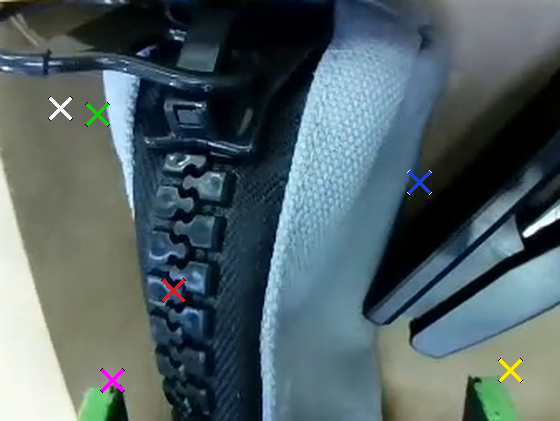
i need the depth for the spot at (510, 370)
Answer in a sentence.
The spot at (510, 370) sits 0.216 meters from the camera.
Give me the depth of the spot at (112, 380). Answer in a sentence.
The camera depth at the spot at (112, 380) is 0.187 meters.
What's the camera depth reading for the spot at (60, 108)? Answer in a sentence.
The distance between the lens and the spot at (60, 108) is 0.152 meters.
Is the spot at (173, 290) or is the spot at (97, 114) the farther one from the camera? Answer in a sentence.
Seen from the camera, of the spot at (173, 290) and the spot at (97, 114) the further one is the spot at (97, 114).
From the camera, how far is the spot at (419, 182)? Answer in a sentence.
The distance from the camera to the spot at (419, 182) is 0.193 meters.
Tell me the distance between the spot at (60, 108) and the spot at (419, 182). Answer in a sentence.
In the real scene, the spot at (60, 108) and the spot at (419, 182) are separated by 0.113 meters, point to point.
